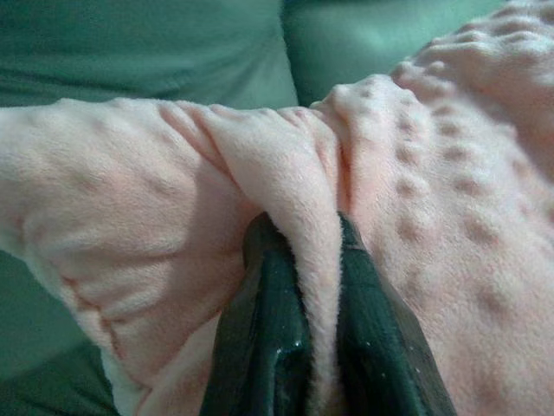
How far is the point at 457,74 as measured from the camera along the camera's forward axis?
0.158 meters

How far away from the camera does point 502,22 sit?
0.591 ft

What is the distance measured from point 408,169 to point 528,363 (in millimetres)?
62

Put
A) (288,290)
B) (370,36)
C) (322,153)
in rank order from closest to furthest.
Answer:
1. (288,290)
2. (322,153)
3. (370,36)

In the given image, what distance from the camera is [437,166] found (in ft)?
0.381

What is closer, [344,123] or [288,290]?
[288,290]

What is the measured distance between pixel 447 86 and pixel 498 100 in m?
0.021

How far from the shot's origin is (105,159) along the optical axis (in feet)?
0.317

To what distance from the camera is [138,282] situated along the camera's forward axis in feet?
0.318

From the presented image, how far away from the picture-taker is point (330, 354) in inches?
2.34

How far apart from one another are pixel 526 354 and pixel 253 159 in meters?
0.075

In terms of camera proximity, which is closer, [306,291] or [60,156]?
[306,291]

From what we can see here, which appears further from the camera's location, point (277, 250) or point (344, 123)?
point (344, 123)

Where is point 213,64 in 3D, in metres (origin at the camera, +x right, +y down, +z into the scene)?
(-0.096, -0.207, 0.504)

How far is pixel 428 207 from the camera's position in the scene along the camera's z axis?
0.335 feet

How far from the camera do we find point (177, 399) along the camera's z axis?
8.4 centimetres

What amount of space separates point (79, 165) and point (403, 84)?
13.3 cm

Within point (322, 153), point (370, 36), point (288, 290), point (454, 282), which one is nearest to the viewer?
point (288, 290)

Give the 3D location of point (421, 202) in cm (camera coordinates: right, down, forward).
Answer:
(4.2, -0.2, 10.4)

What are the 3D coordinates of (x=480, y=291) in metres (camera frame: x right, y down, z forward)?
(0.047, 0.020, 0.082)

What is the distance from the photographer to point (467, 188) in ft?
0.358

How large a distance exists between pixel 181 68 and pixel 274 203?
459 millimetres

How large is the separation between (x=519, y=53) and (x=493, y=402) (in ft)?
0.458
